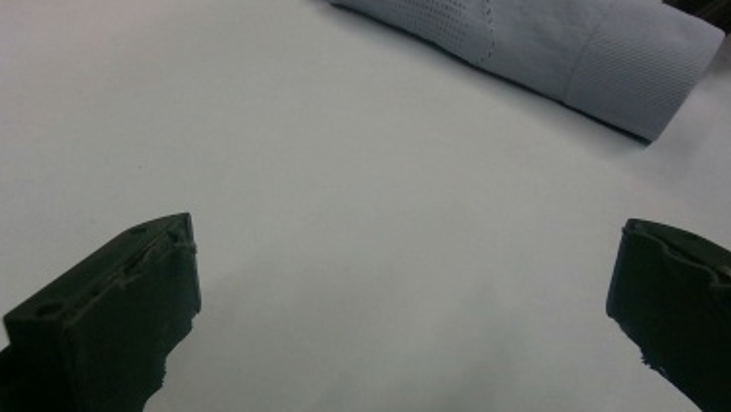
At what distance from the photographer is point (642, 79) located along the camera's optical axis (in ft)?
0.761

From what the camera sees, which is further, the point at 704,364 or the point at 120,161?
the point at 120,161

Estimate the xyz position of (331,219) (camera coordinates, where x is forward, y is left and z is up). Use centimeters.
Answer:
(18.7, 1.5, -0.6)

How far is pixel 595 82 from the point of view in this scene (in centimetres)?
24.3

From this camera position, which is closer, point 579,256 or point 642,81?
point 579,256

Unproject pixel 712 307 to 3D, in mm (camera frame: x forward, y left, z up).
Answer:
(66, -55, -16)

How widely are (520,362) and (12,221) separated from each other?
208 millimetres

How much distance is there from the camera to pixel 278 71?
0.852ft

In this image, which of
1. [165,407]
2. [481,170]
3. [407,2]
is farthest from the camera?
[407,2]

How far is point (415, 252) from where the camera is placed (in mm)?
179

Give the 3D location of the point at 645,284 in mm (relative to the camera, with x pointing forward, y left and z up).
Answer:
(79, -53, -15)

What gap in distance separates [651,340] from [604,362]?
86 millimetres

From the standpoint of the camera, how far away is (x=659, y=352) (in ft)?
0.254

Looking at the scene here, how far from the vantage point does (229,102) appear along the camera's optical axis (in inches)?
9.28

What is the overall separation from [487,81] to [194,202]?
191 millimetres

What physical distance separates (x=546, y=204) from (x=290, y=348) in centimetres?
13.6

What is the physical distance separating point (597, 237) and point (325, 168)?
0.426 ft

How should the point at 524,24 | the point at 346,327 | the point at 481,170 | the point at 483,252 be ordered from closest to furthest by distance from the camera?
the point at 346,327 < the point at 483,252 < the point at 481,170 < the point at 524,24

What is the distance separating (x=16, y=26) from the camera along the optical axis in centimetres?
27.0

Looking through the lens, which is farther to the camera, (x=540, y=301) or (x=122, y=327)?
(x=540, y=301)

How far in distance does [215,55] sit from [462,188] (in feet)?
0.573

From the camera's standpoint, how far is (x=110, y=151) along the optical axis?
0.203m

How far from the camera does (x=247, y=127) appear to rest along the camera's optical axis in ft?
0.731
